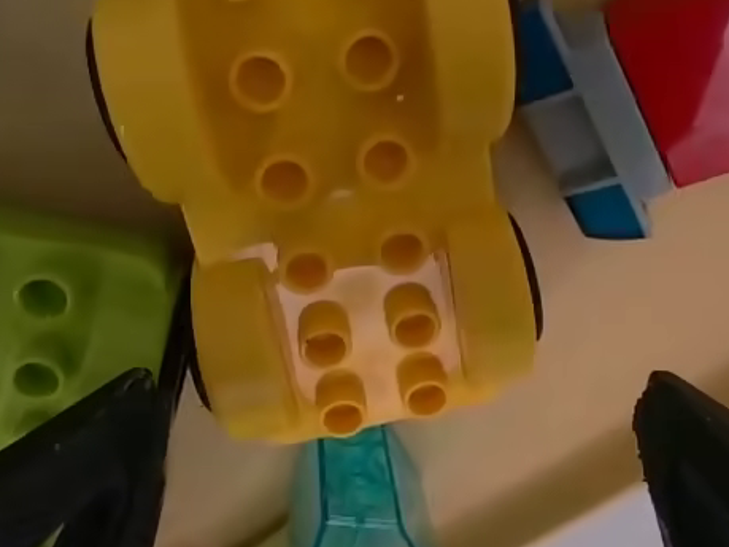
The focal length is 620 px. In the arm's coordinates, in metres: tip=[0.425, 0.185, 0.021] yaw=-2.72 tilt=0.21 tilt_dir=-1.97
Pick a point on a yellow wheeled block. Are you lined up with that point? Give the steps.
Yellow wheeled block: pixel (305, 53)
Going straight down, the gripper lands at: (382, 345)
Offset right in the picture ~ -0.012 m
Offset up in the picture ~ 0.052 m
Picture right, in the arm's axes = (cos(yaw), sin(yaw)) = (cos(-2.72), sin(-2.72)) = (-0.912, -0.409)
Picture up, in the arm's axes = (-sin(yaw), cos(yaw)) = (0.409, -0.912)
Move = offset right * picture right + offset up * picture up = -0.012 * (-0.912, -0.409) + 0.052 * (0.409, -0.912) = (0.032, -0.043) m
Goal = tip + move = (0.425, 0.185) + (0.032, -0.043) = (0.457, 0.142) m
Length of the move = sqrt(0.032**2 + (-0.043)**2) = 0.054 m
Lined up (within 0.02 m)? 0.054 >= 0.02, so no
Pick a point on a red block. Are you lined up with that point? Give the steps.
Red block: pixel (721, 32)
Going straight down, the gripper lands at: (382, 345)
Offset right in the picture ~ 0.054 m
Offset up in the picture ~ 0.055 m
Picture right, in the arm's axes = (cos(yaw), sin(yaw)) = (cos(-2.72), sin(-2.72)) = (-0.912, -0.409)
Picture up, in the arm's axes = (-sin(yaw), cos(yaw)) = (0.409, -0.912)
Move = offset right * picture right + offset up * picture up = 0.054 * (-0.912, -0.409) + 0.055 * (0.409, -0.912) = (-0.027, -0.072) m
Goal = tip + move = (0.425, 0.185) + (-0.027, -0.072) = (0.398, 0.113) m
Length of the move = sqrt((-0.027)**2 + (-0.072)**2) = 0.077 m
Lined up (within 0.02 m)? 0.077 >= 0.02, so no
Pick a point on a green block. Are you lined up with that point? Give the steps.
Green block: pixel (8, 312)
Going straight down, the gripper lands at: (382, 345)
Offset right in the picture ~ -0.062 m
Offset up in the picture ~ 0.011 m
Picture right, in the arm's axes = (cos(yaw), sin(yaw)) = (cos(-2.72), sin(-2.72)) = (-0.912, -0.409)
Picture up, in the arm's axes = (-sin(yaw), cos(yaw)) = (0.409, -0.912)
Move = offset right * picture right + offset up * picture up = -0.062 * (-0.912, -0.409) + 0.011 * (0.409, -0.912) = (0.061, 0.015) m
Goal = tip + move = (0.425, 0.185) + (0.061, 0.015) = (0.486, 0.200) m
Length of the move = sqrt(0.061**2 + 0.015**2) = 0.063 m
Lined up (within 0.02 m)? 0.063 >= 0.02, so no
